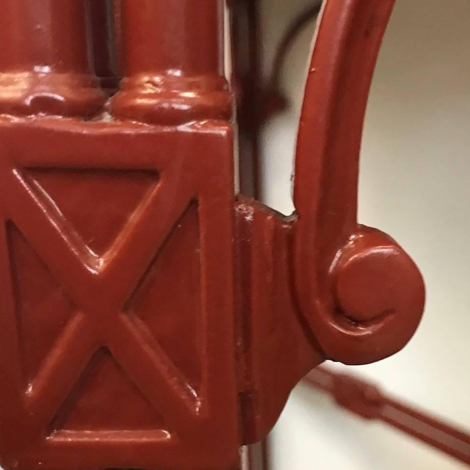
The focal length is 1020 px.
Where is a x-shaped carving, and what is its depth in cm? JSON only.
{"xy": [100, 300], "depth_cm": 18.9}
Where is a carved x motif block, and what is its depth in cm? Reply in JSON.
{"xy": [105, 291], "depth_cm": 18.9}
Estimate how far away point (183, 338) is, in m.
0.192
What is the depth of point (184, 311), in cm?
19.2
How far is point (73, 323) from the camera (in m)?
0.190
